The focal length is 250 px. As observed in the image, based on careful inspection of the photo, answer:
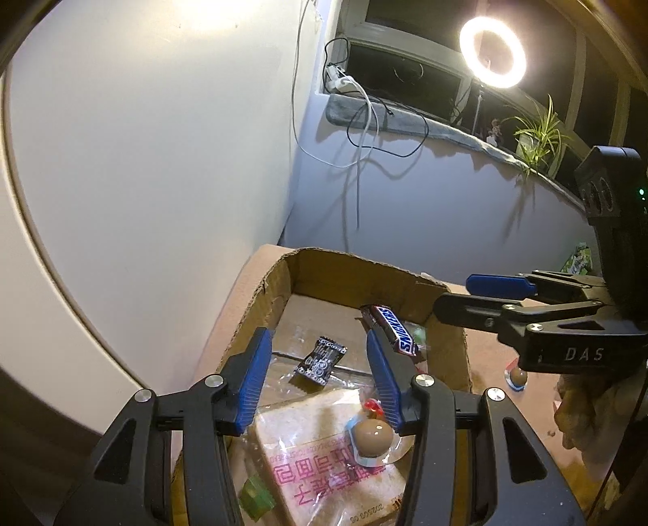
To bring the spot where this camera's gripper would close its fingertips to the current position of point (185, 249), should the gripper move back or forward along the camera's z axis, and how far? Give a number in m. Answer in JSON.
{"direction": "forward", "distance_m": 0.025}

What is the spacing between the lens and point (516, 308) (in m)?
0.09

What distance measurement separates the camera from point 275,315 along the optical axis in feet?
0.73

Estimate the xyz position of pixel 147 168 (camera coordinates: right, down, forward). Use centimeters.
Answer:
(-8.5, -4.9, 9.3)

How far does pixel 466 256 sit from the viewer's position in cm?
73.4

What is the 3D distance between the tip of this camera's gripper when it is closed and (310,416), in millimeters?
64

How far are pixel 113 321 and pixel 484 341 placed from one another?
0.35 m

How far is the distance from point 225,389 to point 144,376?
0.09 metres

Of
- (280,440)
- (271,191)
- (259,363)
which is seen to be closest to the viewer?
(259,363)

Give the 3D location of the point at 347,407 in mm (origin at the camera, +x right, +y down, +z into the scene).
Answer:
(18, 97, 152)

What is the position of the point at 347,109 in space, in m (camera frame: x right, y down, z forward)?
(0.063, -0.376, 0.502)

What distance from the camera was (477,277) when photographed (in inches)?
6.68

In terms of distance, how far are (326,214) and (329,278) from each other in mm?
491

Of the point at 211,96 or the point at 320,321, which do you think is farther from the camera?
the point at 320,321

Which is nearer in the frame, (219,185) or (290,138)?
(219,185)

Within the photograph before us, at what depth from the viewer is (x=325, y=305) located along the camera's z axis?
0.26 meters

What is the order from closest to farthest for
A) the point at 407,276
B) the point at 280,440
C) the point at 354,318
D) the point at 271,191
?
the point at 280,440
the point at 407,276
the point at 354,318
the point at 271,191

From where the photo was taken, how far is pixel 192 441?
0.155 feet

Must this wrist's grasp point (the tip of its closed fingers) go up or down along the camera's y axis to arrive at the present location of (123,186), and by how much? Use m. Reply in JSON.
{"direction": "up", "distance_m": 0.070}

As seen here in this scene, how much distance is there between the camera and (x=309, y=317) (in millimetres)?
243

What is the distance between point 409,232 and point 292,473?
0.70 m

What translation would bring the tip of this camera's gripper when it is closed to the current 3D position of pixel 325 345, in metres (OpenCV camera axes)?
(0.004, 0.034, 0.082)

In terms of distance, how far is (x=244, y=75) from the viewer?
160mm

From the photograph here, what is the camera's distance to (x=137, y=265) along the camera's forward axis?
0.10 m

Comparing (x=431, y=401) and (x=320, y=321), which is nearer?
(x=431, y=401)

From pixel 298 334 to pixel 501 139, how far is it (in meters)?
1.47

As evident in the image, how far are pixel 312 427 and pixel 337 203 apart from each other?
2.031 feet
